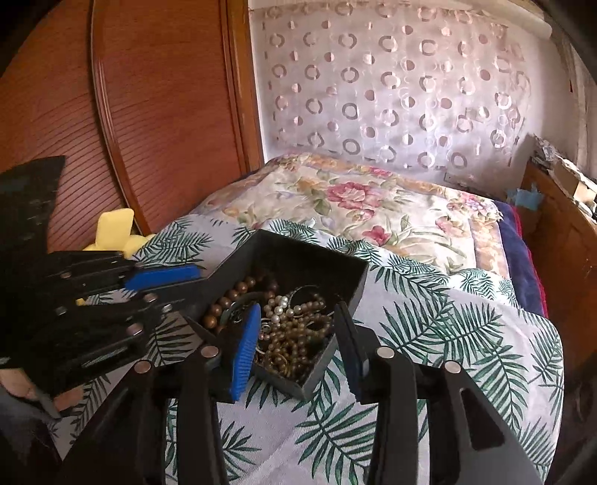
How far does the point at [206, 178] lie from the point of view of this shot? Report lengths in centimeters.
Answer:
104.9 centimetres
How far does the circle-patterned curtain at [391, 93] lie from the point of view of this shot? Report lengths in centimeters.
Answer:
135.7 centimetres
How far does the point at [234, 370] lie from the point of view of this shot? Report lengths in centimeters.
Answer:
6.9 centimetres
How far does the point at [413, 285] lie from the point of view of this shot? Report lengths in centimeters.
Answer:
24.5 centimetres
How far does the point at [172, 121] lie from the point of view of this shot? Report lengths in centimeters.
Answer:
75.6 centimetres
